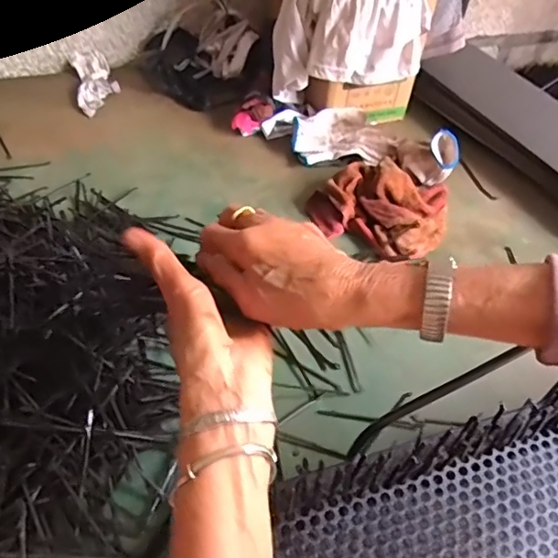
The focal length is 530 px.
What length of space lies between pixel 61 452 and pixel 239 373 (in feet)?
0.799

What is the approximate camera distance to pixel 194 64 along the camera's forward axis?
99.9 centimetres

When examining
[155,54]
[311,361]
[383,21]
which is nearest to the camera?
[311,361]

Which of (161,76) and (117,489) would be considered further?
(161,76)

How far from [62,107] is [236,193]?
13.89 inches

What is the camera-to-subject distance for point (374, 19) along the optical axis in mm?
750

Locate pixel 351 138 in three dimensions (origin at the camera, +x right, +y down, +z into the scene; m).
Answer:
(0.118, -0.228, 0.860)

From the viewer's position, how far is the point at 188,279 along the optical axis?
1.112 ft

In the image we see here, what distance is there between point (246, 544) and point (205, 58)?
94.7 cm

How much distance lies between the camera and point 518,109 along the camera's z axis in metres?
0.923

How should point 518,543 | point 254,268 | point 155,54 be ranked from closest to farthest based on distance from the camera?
point 254,268 → point 518,543 → point 155,54

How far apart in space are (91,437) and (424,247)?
47.2cm

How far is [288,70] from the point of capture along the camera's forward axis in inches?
32.31

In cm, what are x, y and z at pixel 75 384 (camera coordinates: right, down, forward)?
(-18.5, 9.6, 48.0)

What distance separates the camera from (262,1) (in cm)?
96.5

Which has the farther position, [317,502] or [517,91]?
[517,91]

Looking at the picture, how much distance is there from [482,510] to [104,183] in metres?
0.630

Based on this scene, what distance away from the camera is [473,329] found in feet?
1.019

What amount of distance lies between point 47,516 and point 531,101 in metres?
0.939

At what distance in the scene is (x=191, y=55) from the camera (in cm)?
100.2

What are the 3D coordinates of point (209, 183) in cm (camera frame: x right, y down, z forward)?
(-10.4, -14.2, 78.7)

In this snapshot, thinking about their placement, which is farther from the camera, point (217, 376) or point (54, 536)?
point (54, 536)

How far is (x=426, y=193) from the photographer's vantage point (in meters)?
0.763
